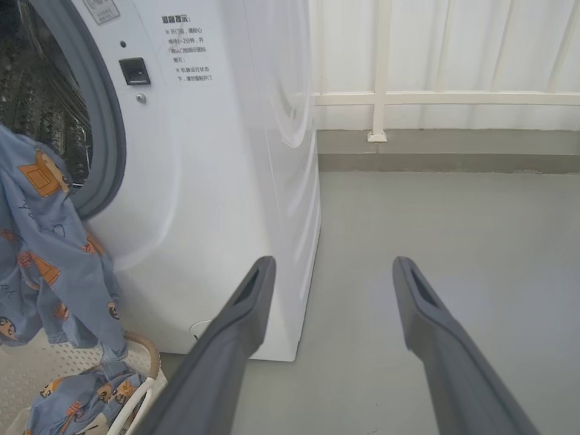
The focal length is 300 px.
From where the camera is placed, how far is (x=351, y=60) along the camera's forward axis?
91.0 centimetres

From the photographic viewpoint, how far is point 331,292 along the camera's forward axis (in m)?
0.601

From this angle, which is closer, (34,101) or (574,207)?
(34,101)

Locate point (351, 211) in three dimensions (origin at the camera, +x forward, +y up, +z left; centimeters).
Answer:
(82.0, 1.7, -17.3)

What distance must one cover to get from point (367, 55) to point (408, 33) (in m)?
0.139

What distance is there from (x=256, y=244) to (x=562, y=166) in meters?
1.057

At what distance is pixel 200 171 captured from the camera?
0.939 feet

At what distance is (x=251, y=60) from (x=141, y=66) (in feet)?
0.298

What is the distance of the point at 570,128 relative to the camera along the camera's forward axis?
0.956m

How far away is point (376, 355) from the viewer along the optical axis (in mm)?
482

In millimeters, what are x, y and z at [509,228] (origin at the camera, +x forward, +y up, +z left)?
(677, -29, -547)

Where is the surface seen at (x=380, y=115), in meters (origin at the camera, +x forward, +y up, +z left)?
(0.947, 0.338, -0.300)

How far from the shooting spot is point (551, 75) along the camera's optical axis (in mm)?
833

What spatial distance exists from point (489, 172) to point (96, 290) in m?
1.043

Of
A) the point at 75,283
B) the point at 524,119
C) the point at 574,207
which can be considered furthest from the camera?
the point at 524,119

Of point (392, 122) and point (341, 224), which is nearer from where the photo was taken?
point (341, 224)

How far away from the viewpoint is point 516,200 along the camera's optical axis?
29.97 inches

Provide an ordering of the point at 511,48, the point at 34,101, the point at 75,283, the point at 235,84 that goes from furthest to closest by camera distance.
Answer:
the point at 511,48
the point at 34,101
the point at 75,283
the point at 235,84

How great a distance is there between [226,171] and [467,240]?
62.7 centimetres

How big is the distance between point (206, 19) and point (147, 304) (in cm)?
37.4

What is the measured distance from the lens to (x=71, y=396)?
0.411 m

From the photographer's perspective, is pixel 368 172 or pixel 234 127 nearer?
pixel 234 127

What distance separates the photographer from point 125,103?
281mm
